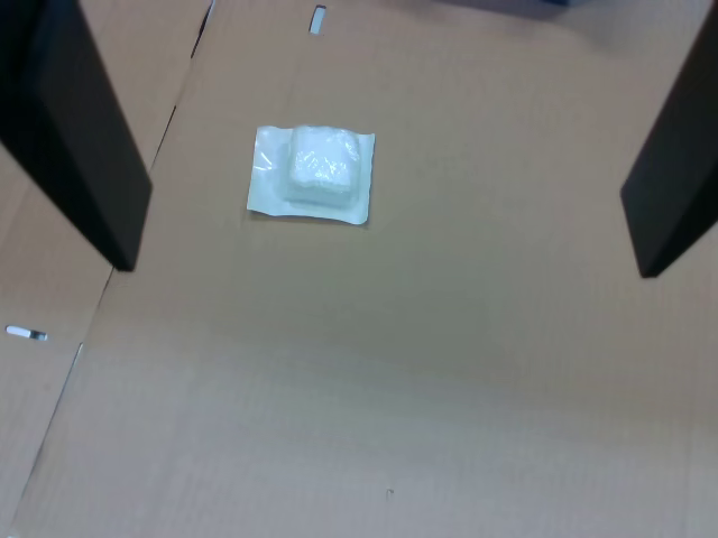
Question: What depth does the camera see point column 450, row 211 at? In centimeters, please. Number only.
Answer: 49.5

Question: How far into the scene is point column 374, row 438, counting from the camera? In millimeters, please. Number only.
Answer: 435

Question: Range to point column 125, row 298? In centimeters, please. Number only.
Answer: 45.7

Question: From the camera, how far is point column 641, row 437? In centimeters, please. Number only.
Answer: 44.6

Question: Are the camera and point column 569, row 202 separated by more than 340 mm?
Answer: yep

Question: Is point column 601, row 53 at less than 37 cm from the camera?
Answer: nope

